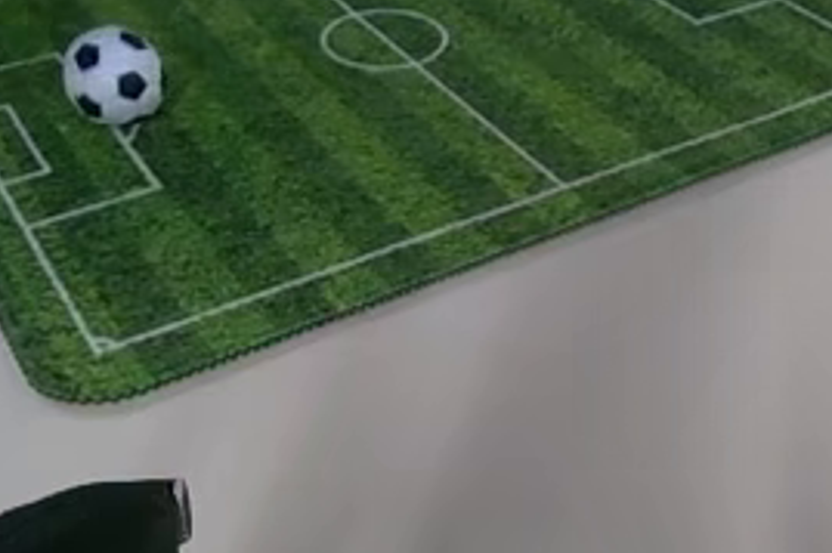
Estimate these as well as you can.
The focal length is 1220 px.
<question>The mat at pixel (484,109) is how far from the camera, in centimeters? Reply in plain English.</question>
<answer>The depth of the mat at pixel (484,109) is 29.1 centimeters.</answer>
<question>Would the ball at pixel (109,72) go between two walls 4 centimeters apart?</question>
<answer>Yes</answer>
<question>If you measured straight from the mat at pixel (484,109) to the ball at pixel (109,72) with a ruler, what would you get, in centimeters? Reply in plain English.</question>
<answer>From the mat at pixel (484,109) to the ball at pixel (109,72) it is 8.8 centimeters.</answer>
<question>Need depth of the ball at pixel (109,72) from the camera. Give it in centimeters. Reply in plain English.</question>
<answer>From the viewpoint of this photo, the ball at pixel (109,72) is 28.4 centimeters away.</answer>
